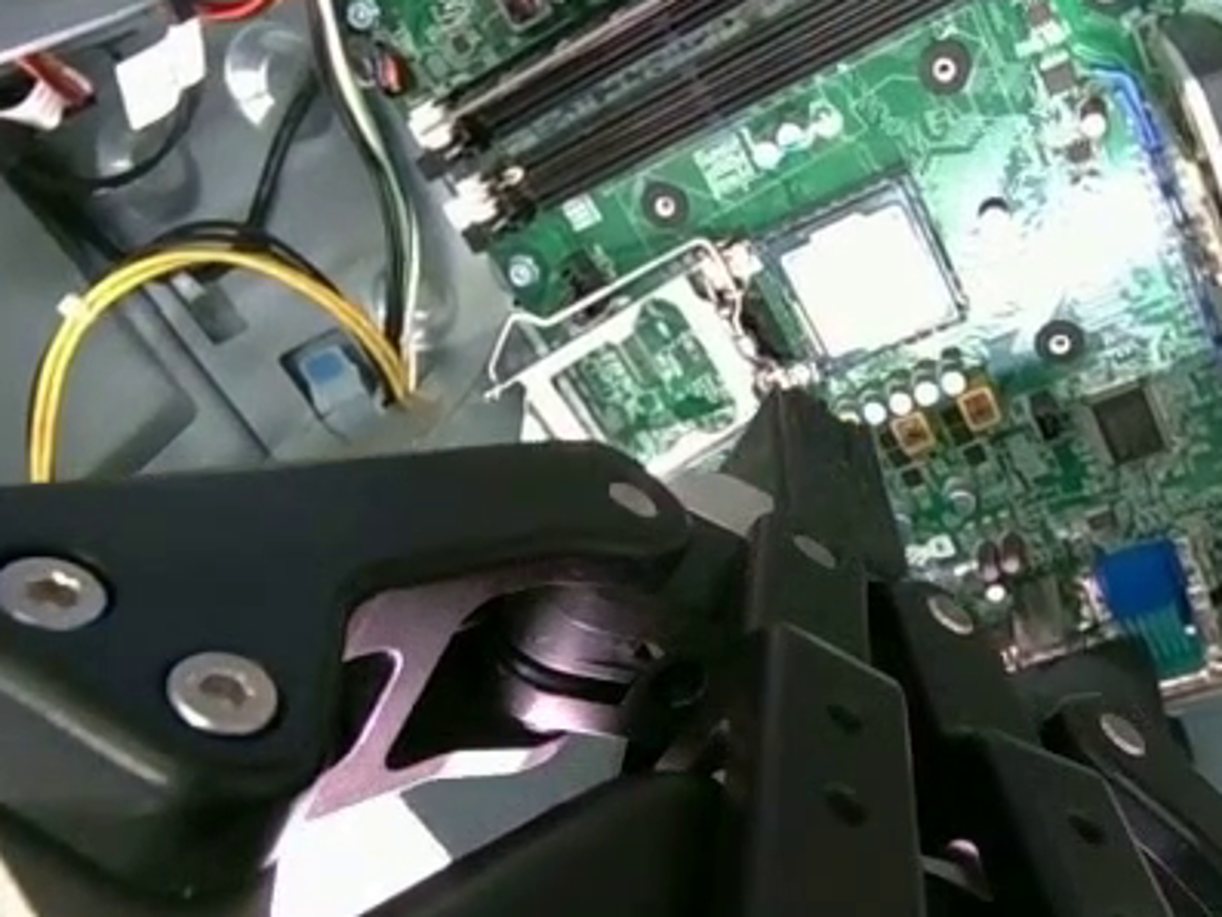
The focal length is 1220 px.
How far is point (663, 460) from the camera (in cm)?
34.9
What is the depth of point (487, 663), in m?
0.11
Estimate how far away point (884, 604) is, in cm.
12.4
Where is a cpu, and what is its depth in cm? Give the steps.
Position in the image: (863, 278)
Endpoints: (796, 305), (934, 245)
Size in pixels = sqrt((934 - 796)^2 + (305 - 245)^2) = 150 px
True size: about 3.7 cm
Distance from the camera = focal length * true size / size in pixels = 1220 * 3.7 / 150 = 30.1 cm
